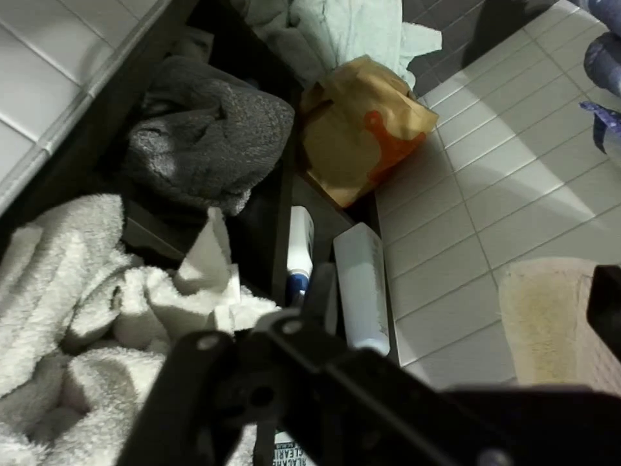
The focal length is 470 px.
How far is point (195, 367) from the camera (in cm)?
9.9
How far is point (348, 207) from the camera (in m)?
0.780
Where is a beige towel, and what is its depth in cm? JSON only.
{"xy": [561, 355], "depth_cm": 22.3}
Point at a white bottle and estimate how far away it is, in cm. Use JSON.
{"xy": [358, 244], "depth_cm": 68.4}
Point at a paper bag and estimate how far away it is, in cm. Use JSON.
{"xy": [369, 123], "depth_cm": 70.4}
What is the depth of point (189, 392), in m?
0.092
